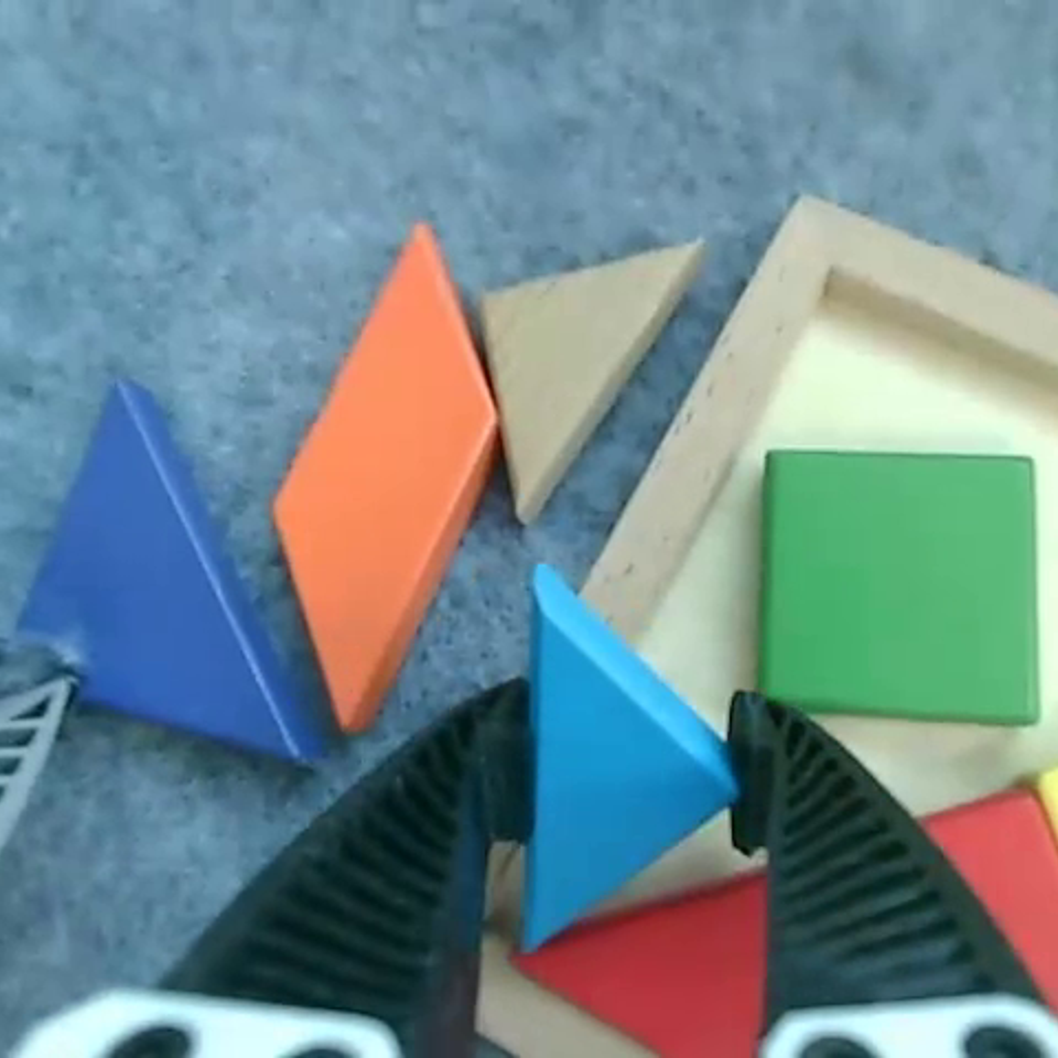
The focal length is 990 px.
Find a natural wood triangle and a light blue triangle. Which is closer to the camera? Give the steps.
Natural wood triangle: at (571, 355), depth ≈ 14.3 cm
Light blue triangle: at (596, 739), depth ≈ 10.6 cm
Comparison: 10.6 < 14.3
Closer to the camera: light blue triangle
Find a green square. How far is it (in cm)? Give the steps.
Pixel: (895, 585)
Edge pixels: (764, 582), (1037, 591)
Size in the image = √((1037 - 764)² + (591 - 582)²) = 273 px
True size ≈ 3.5 cm
Depth = focal length · true size / size in the image = 990 · 3.5 / 273 = 12.7 cm
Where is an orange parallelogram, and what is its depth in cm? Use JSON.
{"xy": [384, 510], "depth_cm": 14.1}
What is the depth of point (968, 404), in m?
0.142
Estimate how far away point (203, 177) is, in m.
0.166
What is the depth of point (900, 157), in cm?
15.4
